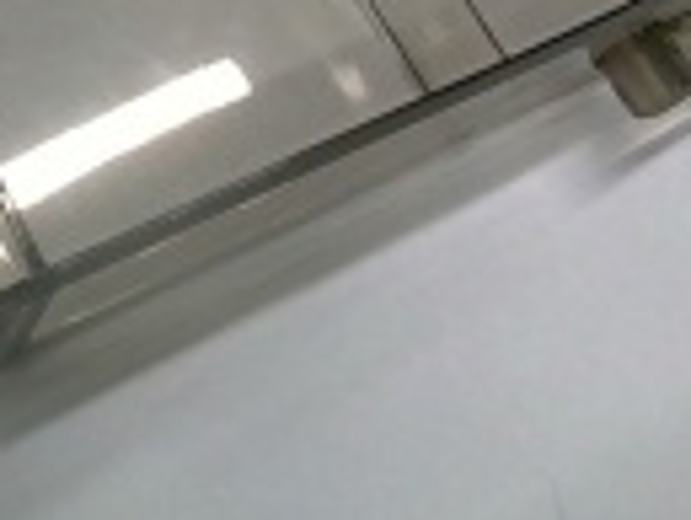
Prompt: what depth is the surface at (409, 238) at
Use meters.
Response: Its depth is about 0.163 m.

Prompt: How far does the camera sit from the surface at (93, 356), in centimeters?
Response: Approximately 13.9 cm.

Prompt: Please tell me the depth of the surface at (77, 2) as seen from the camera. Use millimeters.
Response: Somewhere near 156 mm.

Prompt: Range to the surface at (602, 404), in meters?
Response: Looks like 0.165 m.

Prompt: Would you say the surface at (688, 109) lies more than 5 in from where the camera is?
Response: yes

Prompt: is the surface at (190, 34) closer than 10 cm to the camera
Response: no

